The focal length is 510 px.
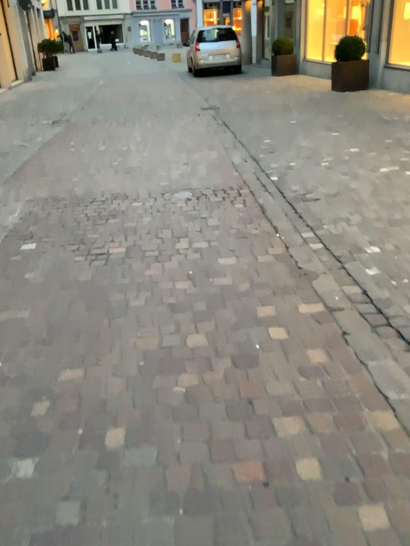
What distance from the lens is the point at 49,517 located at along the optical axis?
1.52 meters

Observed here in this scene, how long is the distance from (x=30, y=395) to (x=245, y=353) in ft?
3.04

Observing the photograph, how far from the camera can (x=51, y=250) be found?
352 centimetres

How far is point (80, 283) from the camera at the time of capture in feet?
9.83

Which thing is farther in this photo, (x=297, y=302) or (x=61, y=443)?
(x=297, y=302)

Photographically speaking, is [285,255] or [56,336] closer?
[56,336]

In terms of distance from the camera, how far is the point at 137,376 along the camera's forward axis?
2.15m

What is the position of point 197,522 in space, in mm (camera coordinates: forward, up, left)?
(1482, -727, 22)

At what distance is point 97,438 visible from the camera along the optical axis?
1818 mm

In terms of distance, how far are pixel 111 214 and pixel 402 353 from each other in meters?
2.68

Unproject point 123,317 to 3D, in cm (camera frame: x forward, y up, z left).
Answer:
(261, -23, 42)

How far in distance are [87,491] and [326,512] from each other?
2.42ft

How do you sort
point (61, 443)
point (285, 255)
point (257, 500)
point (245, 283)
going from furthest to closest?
1. point (285, 255)
2. point (245, 283)
3. point (61, 443)
4. point (257, 500)

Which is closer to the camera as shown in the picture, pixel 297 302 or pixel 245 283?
pixel 297 302

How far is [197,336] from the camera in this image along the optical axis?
2.41 meters

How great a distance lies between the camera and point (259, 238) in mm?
3554

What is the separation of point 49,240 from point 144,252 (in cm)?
81

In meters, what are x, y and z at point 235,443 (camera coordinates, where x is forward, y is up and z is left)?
(1.77, -0.59, -0.11)

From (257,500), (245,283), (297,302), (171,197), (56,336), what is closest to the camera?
(257,500)

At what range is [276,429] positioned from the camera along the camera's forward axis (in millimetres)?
1822

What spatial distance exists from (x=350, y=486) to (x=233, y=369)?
72 cm

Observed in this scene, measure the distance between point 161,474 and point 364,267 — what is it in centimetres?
191

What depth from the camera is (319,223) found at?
376 centimetres
